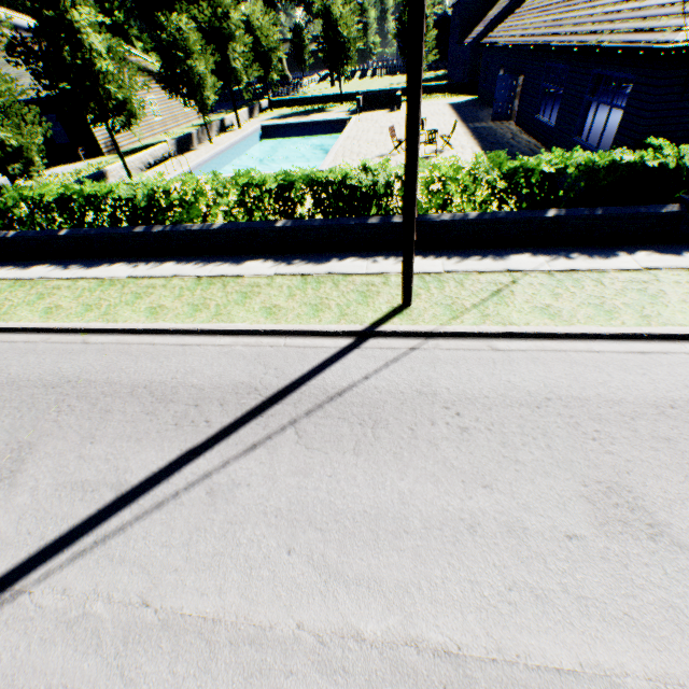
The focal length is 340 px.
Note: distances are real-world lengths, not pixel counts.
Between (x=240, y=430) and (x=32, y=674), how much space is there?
292 centimetres

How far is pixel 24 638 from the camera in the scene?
338 cm

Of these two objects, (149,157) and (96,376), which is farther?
(149,157)

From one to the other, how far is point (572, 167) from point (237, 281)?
8218 mm

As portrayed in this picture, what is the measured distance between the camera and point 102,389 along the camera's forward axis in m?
5.99

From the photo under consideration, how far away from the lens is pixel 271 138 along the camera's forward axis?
28.1 m

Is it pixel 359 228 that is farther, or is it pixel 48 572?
pixel 359 228

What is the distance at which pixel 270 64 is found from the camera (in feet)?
100

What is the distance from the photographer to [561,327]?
5984 millimetres

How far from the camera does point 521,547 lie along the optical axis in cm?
360

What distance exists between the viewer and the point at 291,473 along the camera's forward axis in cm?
446

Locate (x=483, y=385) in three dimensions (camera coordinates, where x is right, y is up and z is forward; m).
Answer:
(2.14, -0.64, 5.30)

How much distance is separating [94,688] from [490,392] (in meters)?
5.43

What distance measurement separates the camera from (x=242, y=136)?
24.5m

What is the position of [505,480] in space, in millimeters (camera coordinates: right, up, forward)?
(1934, -1637, 4141)

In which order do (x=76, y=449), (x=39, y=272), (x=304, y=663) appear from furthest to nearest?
(x=39, y=272) → (x=76, y=449) → (x=304, y=663)

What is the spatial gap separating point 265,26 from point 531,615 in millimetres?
40635

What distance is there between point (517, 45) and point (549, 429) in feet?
75.5

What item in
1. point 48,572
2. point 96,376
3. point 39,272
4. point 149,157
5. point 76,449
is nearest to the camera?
point 48,572

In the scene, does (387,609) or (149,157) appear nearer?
(387,609)

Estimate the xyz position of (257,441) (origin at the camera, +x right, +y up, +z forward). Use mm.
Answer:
(-1226, -1379, 4875)

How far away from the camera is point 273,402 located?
5418 mm

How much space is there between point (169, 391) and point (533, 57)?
21.9 metres
